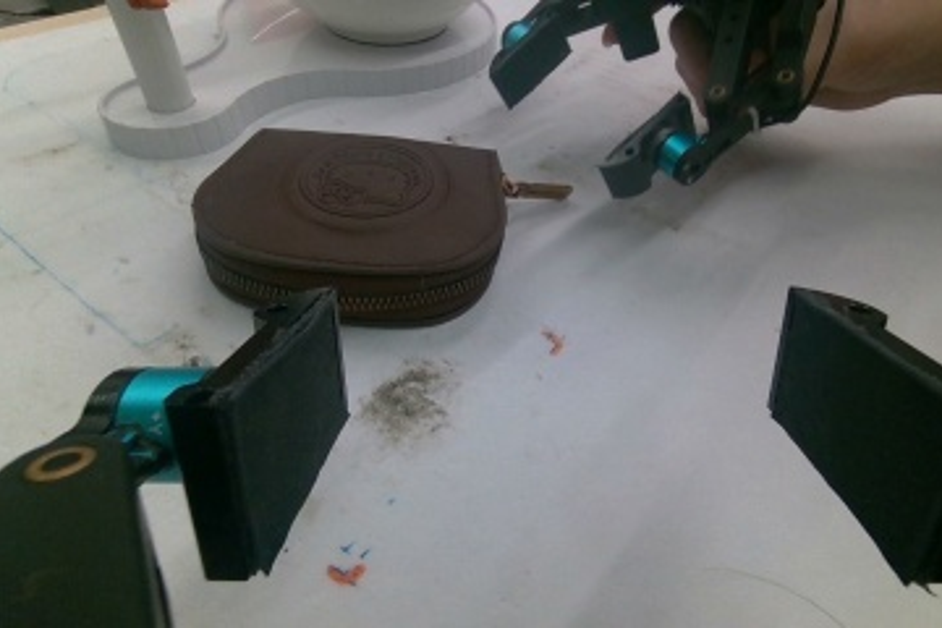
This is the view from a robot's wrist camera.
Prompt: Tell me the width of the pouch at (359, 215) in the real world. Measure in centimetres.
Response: I'd say 10.3 centimetres.

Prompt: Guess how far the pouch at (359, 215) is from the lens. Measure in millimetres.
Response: Approximately 195 millimetres.

